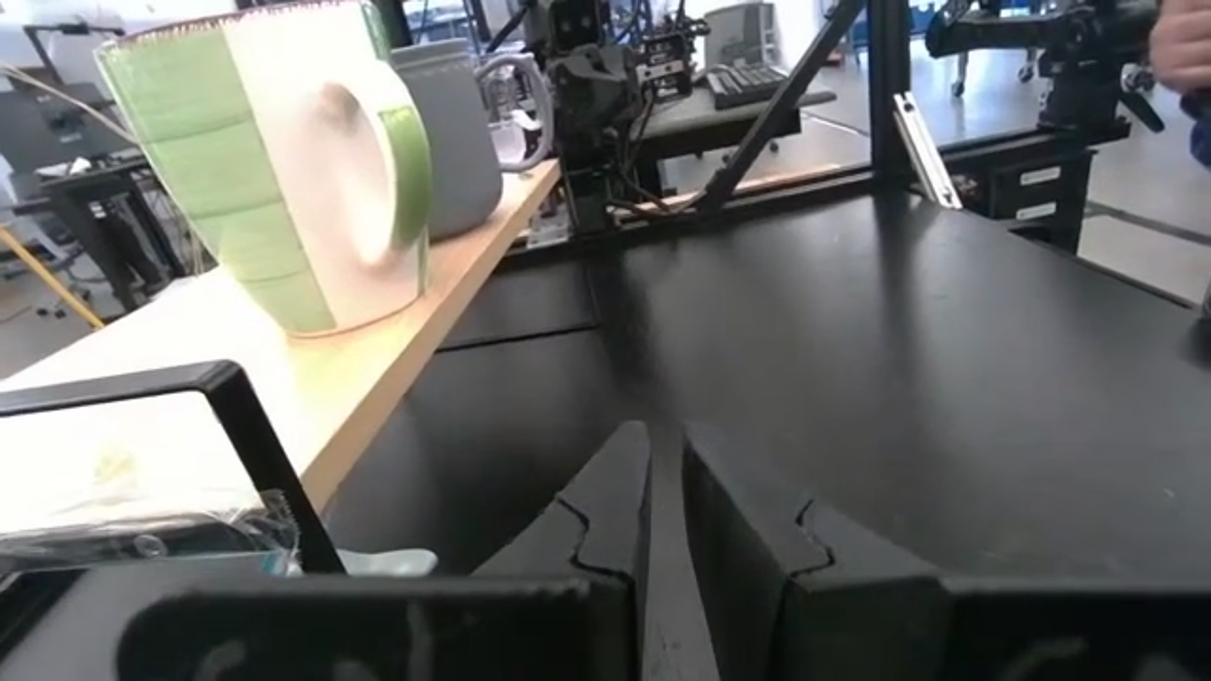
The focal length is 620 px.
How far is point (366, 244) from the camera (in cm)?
19.5
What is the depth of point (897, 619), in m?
0.04
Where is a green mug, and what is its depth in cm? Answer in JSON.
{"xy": [262, 95], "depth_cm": 17.0}
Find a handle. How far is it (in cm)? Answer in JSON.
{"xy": [375, 87], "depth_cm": 17.1}
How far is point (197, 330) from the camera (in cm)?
25.7
